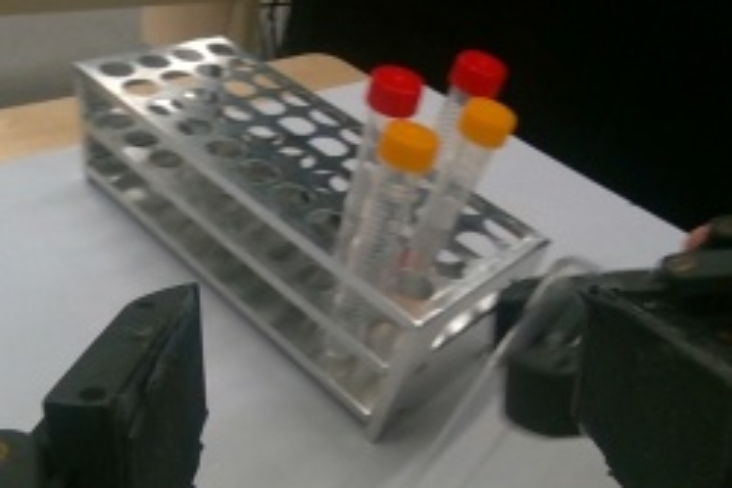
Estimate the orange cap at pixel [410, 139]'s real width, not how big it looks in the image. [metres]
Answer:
0.019 m.
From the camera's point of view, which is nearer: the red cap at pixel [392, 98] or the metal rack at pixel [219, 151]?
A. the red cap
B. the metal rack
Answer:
A.
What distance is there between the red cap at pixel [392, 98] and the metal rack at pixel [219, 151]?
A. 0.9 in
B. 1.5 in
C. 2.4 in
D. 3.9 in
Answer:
D.
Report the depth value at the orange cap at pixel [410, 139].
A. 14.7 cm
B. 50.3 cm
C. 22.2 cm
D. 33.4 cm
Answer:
C.
